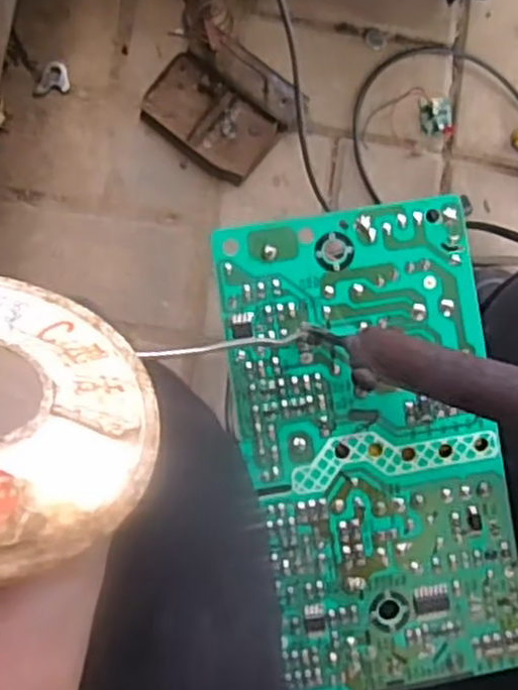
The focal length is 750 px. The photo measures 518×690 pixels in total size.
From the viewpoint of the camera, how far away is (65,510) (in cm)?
10.1

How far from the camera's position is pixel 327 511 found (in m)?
0.20

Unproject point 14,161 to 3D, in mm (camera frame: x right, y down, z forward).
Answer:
(-207, -156, 621)

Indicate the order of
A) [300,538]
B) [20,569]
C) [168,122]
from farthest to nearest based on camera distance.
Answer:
1. [168,122]
2. [300,538]
3. [20,569]

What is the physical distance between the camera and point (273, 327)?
191mm

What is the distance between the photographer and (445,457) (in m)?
0.20

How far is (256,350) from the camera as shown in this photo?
0.630 ft

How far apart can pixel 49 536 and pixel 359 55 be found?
24.36 inches

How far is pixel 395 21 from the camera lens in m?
0.63

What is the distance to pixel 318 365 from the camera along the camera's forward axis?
0.635ft

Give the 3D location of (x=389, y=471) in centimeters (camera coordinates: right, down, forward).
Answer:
(3.3, 3.1, 19.8)

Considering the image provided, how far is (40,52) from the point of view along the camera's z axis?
0.61m

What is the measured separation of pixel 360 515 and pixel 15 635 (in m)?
0.11

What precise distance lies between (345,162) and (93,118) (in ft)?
0.73

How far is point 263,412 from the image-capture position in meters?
0.19

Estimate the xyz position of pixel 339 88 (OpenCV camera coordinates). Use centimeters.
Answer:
(7.2, -22.8, 63.4)

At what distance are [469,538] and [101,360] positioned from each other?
0.12 m

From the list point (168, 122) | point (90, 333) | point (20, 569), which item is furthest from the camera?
point (168, 122)

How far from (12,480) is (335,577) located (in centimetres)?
12.0

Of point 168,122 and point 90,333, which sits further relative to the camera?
point 168,122

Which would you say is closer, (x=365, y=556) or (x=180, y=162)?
(x=365, y=556)

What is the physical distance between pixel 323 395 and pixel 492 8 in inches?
23.38

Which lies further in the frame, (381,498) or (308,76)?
(308,76)
